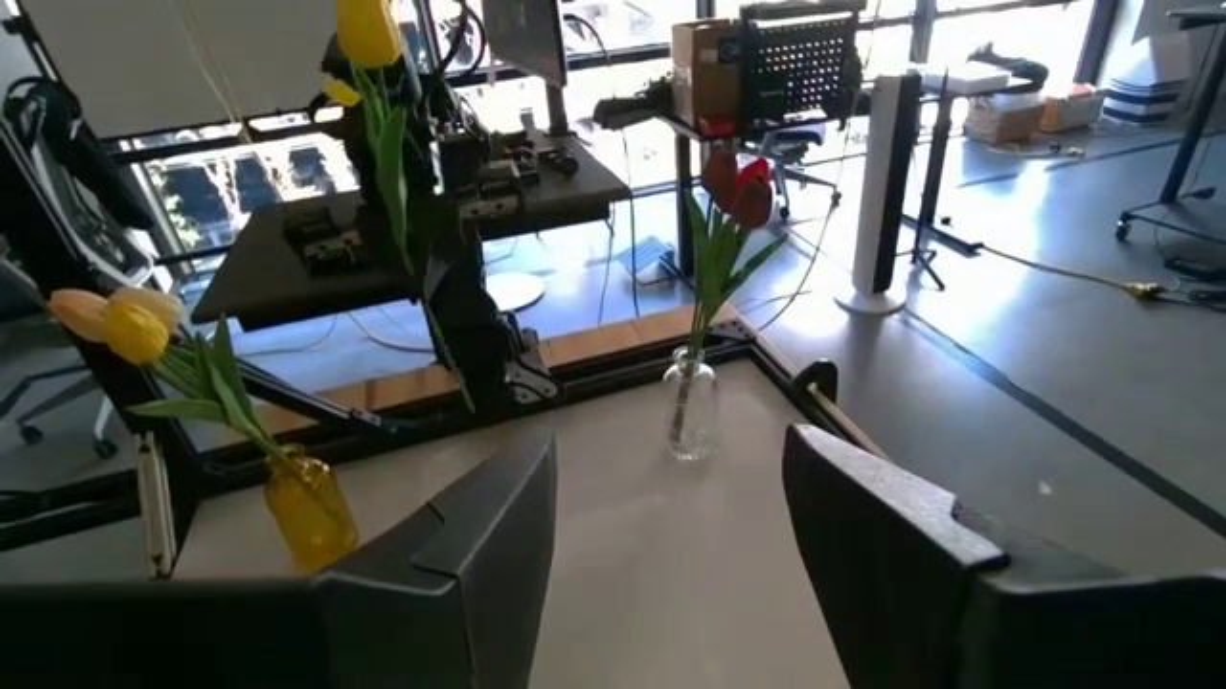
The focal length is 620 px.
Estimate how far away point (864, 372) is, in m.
2.28
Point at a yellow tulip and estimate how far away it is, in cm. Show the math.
Pixel: (368, 35)
Edge pixels: (338, 34), (399, 34)
Size in pixels = 399 - 338 = 61 px
Physical size ≈ 3.4 cm
Distance = focal length · physical size / size in pixels = 620 · 3.4 / 61 = 34.6 cm
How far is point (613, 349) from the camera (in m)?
0.91
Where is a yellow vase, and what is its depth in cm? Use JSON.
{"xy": [303, 496], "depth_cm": 58.2}
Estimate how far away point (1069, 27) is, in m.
4.37
